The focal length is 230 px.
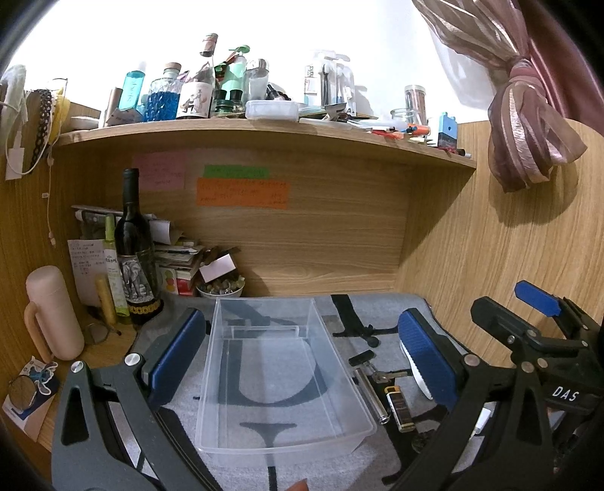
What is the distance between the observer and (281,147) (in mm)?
420

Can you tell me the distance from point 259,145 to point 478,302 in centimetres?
43.0

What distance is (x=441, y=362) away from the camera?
64mm

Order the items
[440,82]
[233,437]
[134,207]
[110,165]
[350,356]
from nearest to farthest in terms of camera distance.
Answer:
1. [233,437]
2. [134,207]
3. [350,356]
4. [110,165]
5. [440,82]

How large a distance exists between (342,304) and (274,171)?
1.100 ft

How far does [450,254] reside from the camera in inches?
16.52

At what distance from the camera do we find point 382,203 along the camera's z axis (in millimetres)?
559

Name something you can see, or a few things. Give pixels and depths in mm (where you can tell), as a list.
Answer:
- cylinder [372, 397]: 258 mm
- pink mug [53, 314]
- cluttered shelf [264, 128]: 266 mm
- empty clear plastic bin [279, 378]
- wine bottle [134, 257]: 298 mm

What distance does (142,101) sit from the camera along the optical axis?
0.338m

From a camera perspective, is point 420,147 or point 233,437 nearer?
point 233,437

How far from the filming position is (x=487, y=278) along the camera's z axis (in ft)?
1.037

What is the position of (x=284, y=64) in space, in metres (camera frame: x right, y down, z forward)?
(-0.044, -0.433, 0.433)

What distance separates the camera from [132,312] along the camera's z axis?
1.039ft

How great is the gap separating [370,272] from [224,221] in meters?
0.396

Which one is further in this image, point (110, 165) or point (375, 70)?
point (375, 70)

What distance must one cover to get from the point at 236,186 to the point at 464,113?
1.890 feet

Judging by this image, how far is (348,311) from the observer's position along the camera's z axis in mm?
491

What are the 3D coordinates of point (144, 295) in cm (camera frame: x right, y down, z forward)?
(-26.8, 8.6, 31.9)
